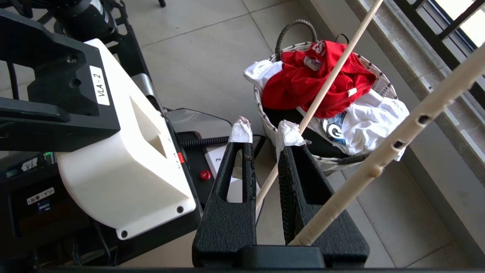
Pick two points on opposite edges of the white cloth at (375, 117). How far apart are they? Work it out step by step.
Real size ≈ 20.9 cm
Endpoints: (329, 140), (404, 104)
Size in pixels = sqrt((404 - 329)^2 + (140 - 104)^2) = 83 px
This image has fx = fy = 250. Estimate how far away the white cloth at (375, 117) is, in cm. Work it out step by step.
Distance = focal length * real size / size in pixels = 250 * 20.9 / 83 = 63.0 cm
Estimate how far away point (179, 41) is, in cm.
110.9
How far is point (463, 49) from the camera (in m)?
0.69
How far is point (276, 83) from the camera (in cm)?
62.9
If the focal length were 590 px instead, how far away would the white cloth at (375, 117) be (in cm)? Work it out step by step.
Distance = focal length * real size / size in pixels = 590 * 20.9 / 83 = 148.6 cm
